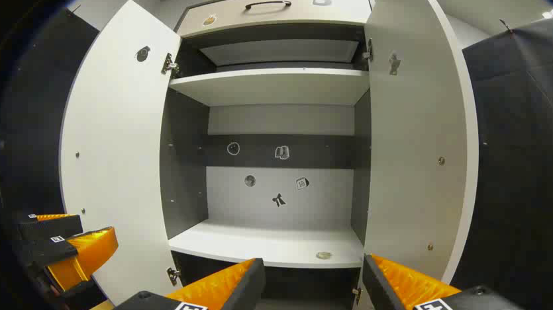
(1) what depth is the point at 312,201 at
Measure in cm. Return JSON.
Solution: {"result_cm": 67.5}
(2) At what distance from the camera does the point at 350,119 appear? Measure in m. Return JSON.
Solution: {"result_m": 0.662}
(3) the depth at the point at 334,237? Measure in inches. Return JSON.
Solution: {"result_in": 20.8}
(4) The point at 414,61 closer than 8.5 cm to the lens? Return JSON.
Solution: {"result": false}
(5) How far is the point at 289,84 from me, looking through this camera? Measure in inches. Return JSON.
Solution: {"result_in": 19.3}
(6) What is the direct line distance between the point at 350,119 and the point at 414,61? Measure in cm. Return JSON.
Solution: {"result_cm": 47.9}
